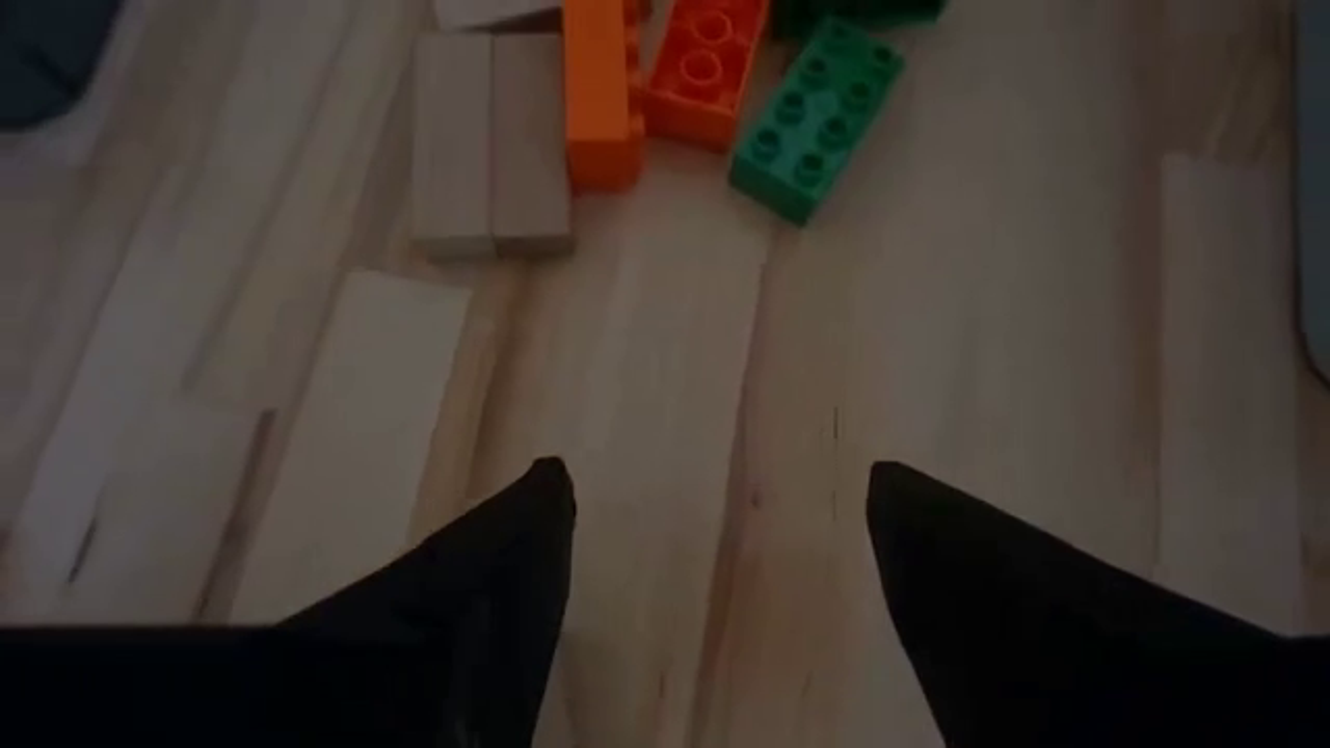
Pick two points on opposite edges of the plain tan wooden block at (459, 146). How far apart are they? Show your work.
Actual size ≈ 2.4 cm
Edges: (413, 146), (488, 146)
Size in the image = 488 − 413 = 75 px
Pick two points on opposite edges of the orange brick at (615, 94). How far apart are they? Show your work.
Actual size ≈ 2.4 cm
Edges: (567, 96), (641, 94)
Size in the image = √((641 − 567)² + (96 − 94)²) = 74 px
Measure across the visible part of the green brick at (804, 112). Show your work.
Actual size ≈ 3.1 cm
Edges: (776, 95), (855, 144)
Size in the image = √((855 − 776)² + (144 − 95)²) = 93 px
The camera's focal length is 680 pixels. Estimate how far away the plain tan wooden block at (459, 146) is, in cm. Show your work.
Depth = focal length × actual size / size in the image = 680 × 2.4 / 75 = 21.8 cm
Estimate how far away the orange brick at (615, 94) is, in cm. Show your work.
Depth = focal length × actual size / size in the image = 680 × 2.4 / 74 = 22.1 cm
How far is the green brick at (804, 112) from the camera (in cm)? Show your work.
Depth = focal length × actual size / size in the image = 680 × 3.1 / 93 = 22.7 cm
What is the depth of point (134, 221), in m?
0.22
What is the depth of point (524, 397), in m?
0.21
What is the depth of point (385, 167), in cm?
23.1
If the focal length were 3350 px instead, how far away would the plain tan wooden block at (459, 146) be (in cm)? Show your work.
Depth = focal length × actual size / size in the image = 3350 × 2.4 / 75 = 107.2 cm
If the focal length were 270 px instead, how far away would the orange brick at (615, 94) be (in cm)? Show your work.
Depth = focal length × actual size / size in the image = 270 × 2.4 / 74 = 8.8 cm
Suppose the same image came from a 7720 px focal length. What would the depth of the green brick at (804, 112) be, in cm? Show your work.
Depth = focal length × actual size / size in the image = 7720 × 3.1 / 93 = 257.3 cm
